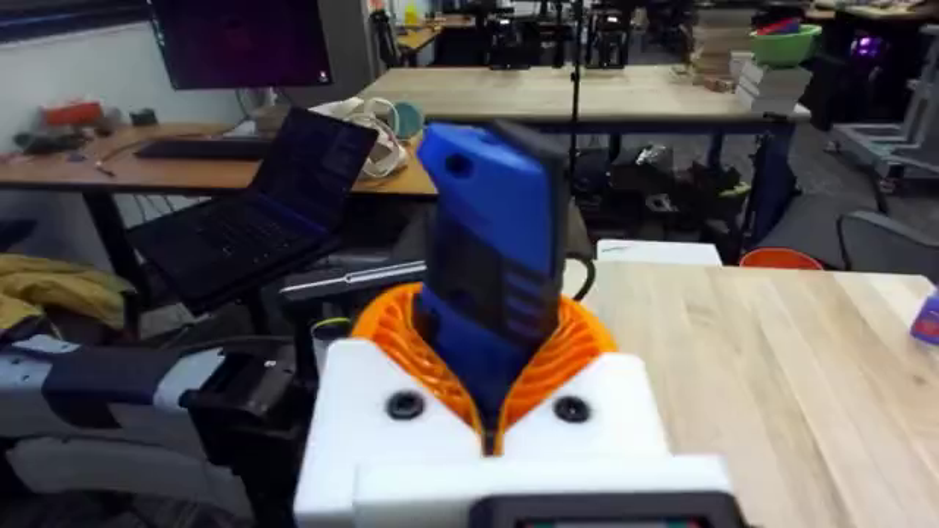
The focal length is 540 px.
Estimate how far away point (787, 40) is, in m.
1.899
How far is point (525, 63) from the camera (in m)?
2.963
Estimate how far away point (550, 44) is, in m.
4.223
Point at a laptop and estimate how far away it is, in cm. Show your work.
Location: (236, 241)
Edge pixels: (171, 285), (375, 132)
Apparent span = sqrt((375 - 171)^2 + (285 - 132)^2) = 255 px
Physical span: about 41.0 cm
Depth = focal length * physical span / apparent span = 540 * 41.0 / 255 = 86.8 cm
